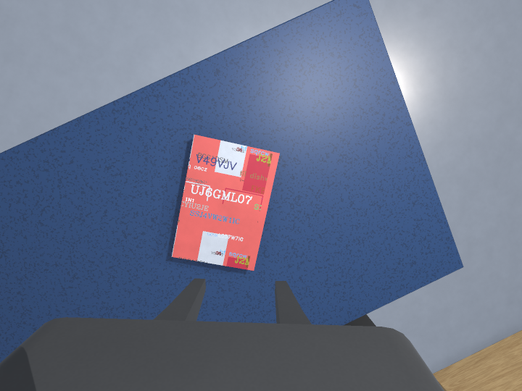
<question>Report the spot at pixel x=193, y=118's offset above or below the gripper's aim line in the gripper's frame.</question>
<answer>up: 0.097 meters</answer>
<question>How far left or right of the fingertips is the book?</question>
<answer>left: 0.047 meters</answer>
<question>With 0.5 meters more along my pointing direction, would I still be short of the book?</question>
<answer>no</answer>
